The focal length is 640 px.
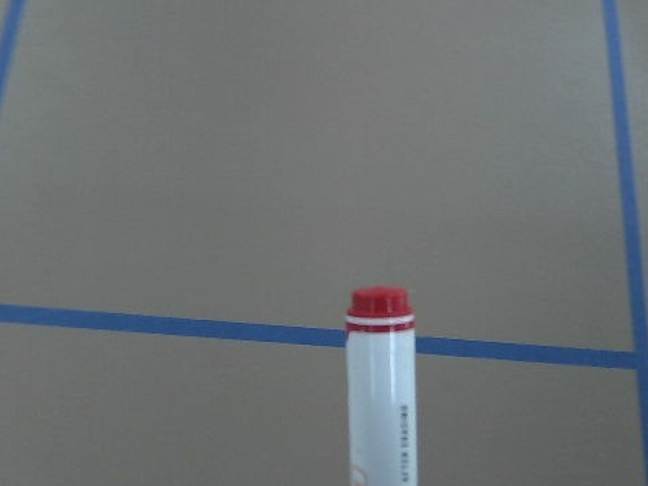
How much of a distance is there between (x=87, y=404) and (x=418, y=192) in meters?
0.229

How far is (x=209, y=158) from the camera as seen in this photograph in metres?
0.398

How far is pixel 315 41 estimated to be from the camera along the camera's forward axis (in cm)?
42.5

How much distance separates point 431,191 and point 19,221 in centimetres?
24.9

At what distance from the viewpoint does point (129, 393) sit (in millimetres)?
358

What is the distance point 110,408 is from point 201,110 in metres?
0.187

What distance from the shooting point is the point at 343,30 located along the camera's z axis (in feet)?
1.405

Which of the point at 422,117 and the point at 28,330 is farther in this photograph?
the point at 422,117

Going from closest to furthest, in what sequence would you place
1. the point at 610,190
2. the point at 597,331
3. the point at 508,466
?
the point at 508,466, the point at 597,331, the point at 610,190

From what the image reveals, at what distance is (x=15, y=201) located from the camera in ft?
1.263

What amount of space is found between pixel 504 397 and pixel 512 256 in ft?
0.280

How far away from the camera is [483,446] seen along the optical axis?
360mm

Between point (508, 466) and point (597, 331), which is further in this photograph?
point (597, 331)

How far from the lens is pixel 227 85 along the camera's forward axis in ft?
1.353

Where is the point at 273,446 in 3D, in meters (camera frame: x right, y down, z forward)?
(-0.028, 0.112, 0.354)

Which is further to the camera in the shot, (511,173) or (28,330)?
(511,173)

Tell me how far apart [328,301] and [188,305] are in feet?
0.268

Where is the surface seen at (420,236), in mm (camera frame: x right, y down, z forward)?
(60, -4, 391)

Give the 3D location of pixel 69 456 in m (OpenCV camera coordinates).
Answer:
(-0.137, 0.115, 0.348)

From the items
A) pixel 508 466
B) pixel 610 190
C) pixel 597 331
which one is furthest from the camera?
pixel 610 190

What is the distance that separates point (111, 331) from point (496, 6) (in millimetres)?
332

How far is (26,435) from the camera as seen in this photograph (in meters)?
0.350

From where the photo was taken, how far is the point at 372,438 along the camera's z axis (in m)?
0.140
